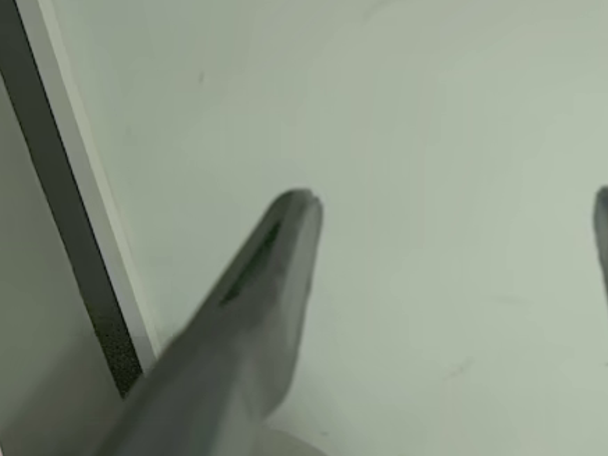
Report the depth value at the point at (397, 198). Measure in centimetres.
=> In camera coordinates, the point at (397, 198) has a depth of 67.9 cm.
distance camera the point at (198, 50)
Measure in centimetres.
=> The point at (198, 50) sits 64.4 cm from the camera.
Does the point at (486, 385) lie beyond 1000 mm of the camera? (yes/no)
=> No.
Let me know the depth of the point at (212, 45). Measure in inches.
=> In camera coordinates, the point at (212, 45) has a depth of 25.0 in.
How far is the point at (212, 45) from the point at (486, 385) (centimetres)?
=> Taking depth into account, the point at (212, 45) and the point at (486, 385) are 49.1 cm apart.
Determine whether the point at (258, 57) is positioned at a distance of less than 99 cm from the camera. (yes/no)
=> Yes.
